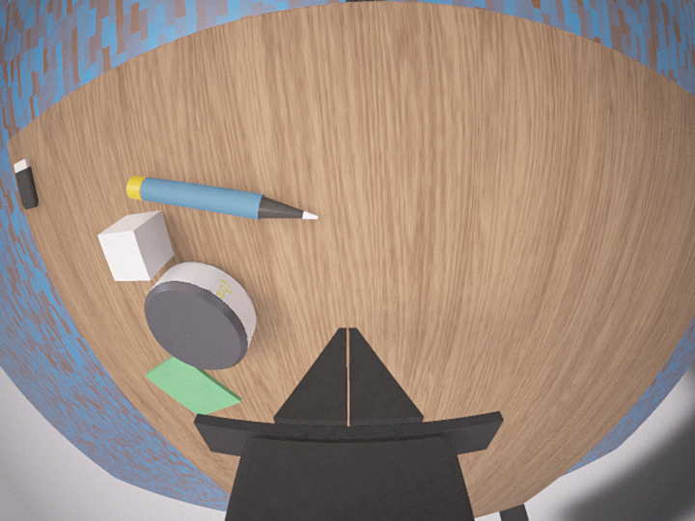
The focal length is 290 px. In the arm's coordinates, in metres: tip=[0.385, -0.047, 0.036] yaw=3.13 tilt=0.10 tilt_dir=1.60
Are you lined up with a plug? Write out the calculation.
Plug: at (27, 184)
Where the gripper would land: (347, 290)
Error right in the image ≈ -0.290 m
Error up in the image ≈ 0.112 m
Image right, in the arm's axes = (cos(yaw), sin(yaw)) = (cos(3.13), sin(3.13)) = (-1.000, 0.012)
Image up, in the arm's axes = (-sin(yaw), cos(yaw)) = (-0.012, -1.000)
Move = error right · image right + error up · image up = -0.290 · (-1.000, 0.012) + 0.112 · (-0.012, -1.000) = (0.289, -0.115) m
Goal = tip + move = (0.385, -0.047) + (0.289, -0.115) = (0.674, -0.162) m
Length of the move = √(0.289² + (-0.115)²) = 0.311 m
Lined up (within 0.02 m)? 0.311 ≥ 0.02, so no
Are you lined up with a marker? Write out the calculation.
Marker: at (211, 199)
Where the gripper would land: (347, 290)
Error right in the image ≈ -0.079 m
Error up in the image ≈ 0.076 m
Image right, in the arm's axes = (cos(yaw), sin(yaw)) = (cos(3.13), sin(3.13)) = (-1.000, 0.012)
Image up, in the arm's axes = (-sin(yaw), cos(yaw)) = (-0.012, -1.000)
Move = error right · image right + error up · image up = -0.079 · (-1.000, 0.012) + 0.076 · (-0.012, -1.000) = (0.078, -0.077) m
Goal = tip + move = (0.385, -0.047) + (0.078, -0.077) = (0.463, -0.124) m
Length of the move = √(0.078² + (-0.077)²) = 0.110 m
Lined up (within 0.02 m)? 0.110 ≥ 0.02, so no
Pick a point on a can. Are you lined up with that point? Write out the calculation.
Can: at (201, 315)
Where the gripper would land: (347, 290)
Error right in the image ≈ -0.096 m
Error up in the image ≈ 0.004 m
Image right, in the arm's axes = (cos(yaw), sin(yaw)) = (cos(3.13), sin(3.13)) = (-1.000, 0.012)
Image up, in the arm's axes = (-sin(yaw), cos(yaw)) = (-0.012, -1.000)
Move = error right · image right + error up · image up = -0.096 · (-1.000, 0.012) + 0.004 · (-0.012, -1.000) = (0.096, -0.005) m
Goal = tip + move = (0.385, -0.047) + (0.096, -0.005) = (0.481, -0.052) m
Length of the move = √(0.096² + (-0.005)²) = 0.096 m
Lined up (within 0.02 m)? 0.096 ≥ 0.02, so no
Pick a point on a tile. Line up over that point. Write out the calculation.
Tile: at (192, 387)
Where the gripper would land: (347, 290)
Error right in the image ≈ -0.166 m
Error up in the image ≈ -0.125 m
Image right, in the arm's axes = (cos(yaw), sin(yaw)) = (cos(3.13), sin(3.13)) = (-1.000, 0.012)
Image up, in the arm's axes = (-sin(yaw), cos(yaw)) = (-0.012, -1.000)
Move = error right · image right + error up · image up = -0.166 · (-1.000, 0.012) + (-0.125) · (-0.012, -1.000) = (0.168, 0.123) m
Goal = tip + move = (0.385, -0.047) + (0.168, 0.123) = (0.553, 0.076) m
Length of the move = √(0.168² + 0.123²) = 0.208 m
Lined up already (within 0.02 m)? 0.208 ≥ 0.02, so no
